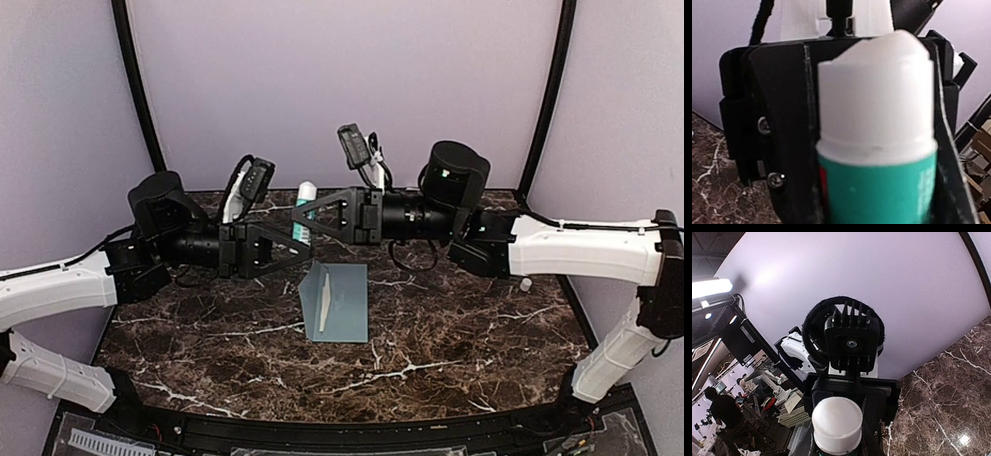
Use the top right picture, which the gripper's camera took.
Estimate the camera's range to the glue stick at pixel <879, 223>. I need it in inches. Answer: The glue stick at pixel <879, 223> sits about 2.0 in away.
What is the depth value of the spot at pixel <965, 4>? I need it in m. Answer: Close to 0.651 m.
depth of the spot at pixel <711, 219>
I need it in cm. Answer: Looks like 46.2 cm.
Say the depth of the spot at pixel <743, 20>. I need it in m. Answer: Close to 0.680 m.
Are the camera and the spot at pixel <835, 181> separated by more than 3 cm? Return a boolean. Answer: True
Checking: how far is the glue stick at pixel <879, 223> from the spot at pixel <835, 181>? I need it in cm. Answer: ~1.1 cm
